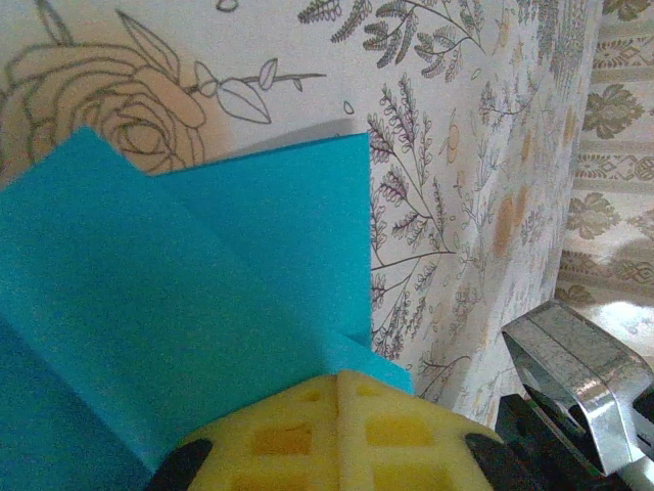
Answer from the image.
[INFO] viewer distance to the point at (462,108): 14.7 centimeters.
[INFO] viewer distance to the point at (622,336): 57.7 centimeters.
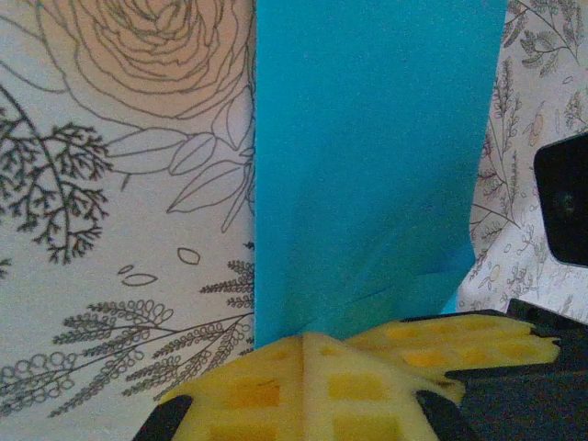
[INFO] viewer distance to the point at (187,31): 6.3 centimeters.
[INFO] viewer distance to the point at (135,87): 6.0 centimeters.
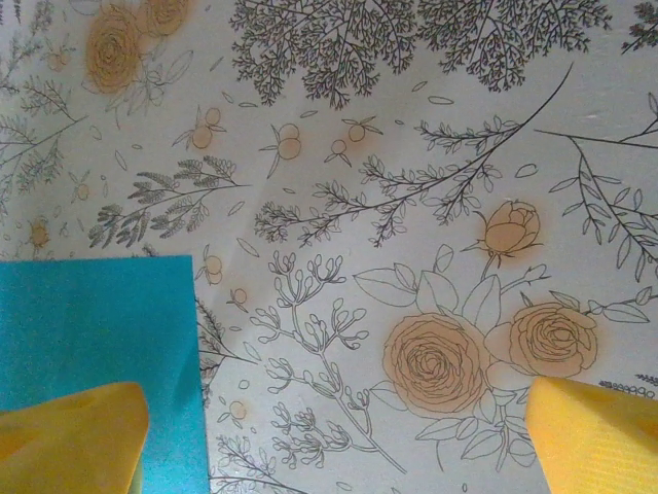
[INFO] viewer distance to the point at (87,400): 8.1 centimeters.
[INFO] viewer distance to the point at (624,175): 12.3 centimeters.
